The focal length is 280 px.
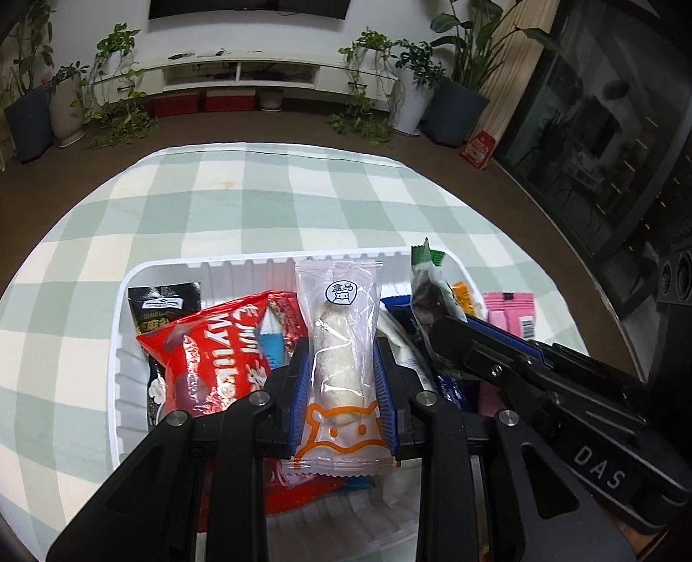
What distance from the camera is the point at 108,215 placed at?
0.648 ft

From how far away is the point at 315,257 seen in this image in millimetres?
197

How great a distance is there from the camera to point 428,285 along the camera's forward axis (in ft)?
0.403

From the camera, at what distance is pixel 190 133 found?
119.8cm

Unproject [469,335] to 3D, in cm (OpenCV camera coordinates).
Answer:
(5.3, 2.4, 11.0)

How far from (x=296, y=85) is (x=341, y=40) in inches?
20.32

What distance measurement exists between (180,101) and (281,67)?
692 mm

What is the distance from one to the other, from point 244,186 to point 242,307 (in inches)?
7.24

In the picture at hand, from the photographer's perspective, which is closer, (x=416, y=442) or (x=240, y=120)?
(x=416, y=442)

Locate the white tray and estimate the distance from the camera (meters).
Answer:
[123, 312], 0.129 meters

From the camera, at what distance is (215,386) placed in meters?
0.093

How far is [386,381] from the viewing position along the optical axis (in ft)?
0.306

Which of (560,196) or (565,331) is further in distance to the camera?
(560,196)

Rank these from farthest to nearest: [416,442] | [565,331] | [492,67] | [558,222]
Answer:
[558,222] → [492,67] → [565,331] → [416,442]

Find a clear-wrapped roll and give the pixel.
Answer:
[339,347]

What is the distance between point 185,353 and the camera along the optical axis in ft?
0.308

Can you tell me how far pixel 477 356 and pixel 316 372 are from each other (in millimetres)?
70

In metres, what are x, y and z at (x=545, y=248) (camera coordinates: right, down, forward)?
(1.287, -0.202, 1.422)

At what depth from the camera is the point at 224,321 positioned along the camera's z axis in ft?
0.378
